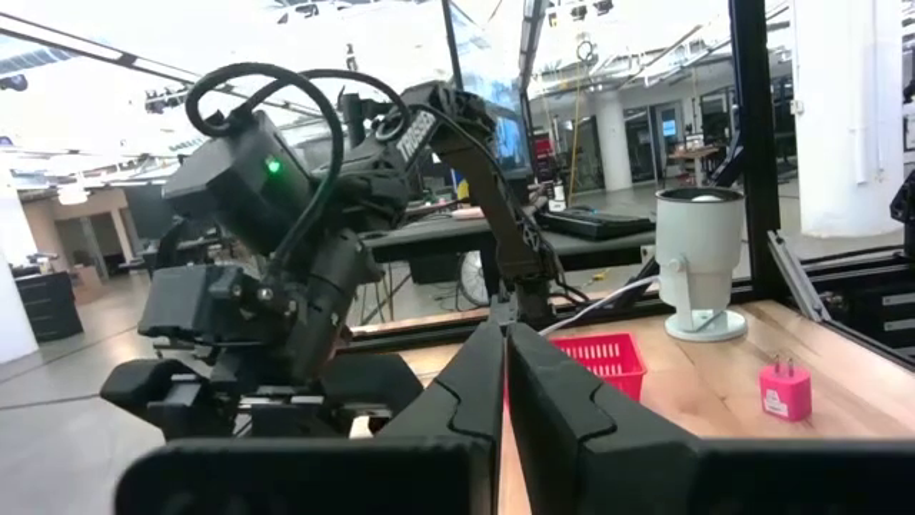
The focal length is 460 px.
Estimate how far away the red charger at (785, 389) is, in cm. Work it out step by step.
Real size ≈ 5.0 cm
Edge pixels: (785, 366), (785, 419)
Apparent size = 419 - 366 = 53 px
Distance = focal length * real size / apparent size = 460 * 5.0 / 53 = 43.4 cm
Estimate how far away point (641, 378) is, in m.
0.49
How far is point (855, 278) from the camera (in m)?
0.69
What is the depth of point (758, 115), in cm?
65.9
